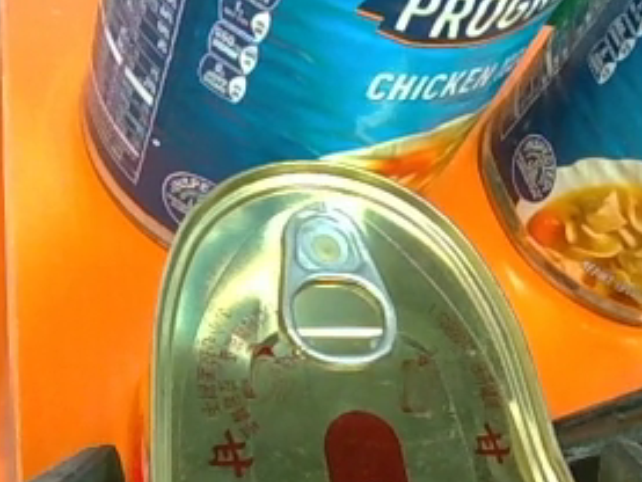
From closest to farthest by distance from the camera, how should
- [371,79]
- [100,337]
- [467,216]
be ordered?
[371,79] < [100,337] < [467,216]

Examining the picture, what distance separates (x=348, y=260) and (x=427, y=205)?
0.019m

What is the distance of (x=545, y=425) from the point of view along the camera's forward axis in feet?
0.504

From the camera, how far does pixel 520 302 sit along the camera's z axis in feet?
0.752

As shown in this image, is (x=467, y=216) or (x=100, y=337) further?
(x=467, y=216)

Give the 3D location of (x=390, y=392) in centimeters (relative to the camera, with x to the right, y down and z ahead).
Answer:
(1.2, 2.6, 15.1)

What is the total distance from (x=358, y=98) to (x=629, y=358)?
0.390ft

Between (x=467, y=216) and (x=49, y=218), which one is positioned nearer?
(x=49, y=218)

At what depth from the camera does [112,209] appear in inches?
7.87

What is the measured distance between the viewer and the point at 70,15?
9.05 inches

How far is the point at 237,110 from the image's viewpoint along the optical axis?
16.2cm

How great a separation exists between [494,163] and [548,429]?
10.3 centimetres

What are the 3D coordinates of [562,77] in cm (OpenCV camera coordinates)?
(5.7, -3.8, 21.6)

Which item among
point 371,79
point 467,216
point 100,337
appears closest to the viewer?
point 371,79

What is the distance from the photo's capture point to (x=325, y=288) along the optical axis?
0.521 feet

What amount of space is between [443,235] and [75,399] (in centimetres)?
7.6

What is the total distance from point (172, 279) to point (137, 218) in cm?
5.1

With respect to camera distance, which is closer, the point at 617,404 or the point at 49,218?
the point at 617,404

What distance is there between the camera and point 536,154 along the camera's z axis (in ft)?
0.740

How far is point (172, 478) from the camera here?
0.424ft

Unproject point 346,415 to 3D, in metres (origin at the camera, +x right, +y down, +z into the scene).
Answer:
(0.004, 0.029, 0.146)

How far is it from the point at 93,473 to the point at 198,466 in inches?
0.59

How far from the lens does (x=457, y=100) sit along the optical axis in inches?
6.51
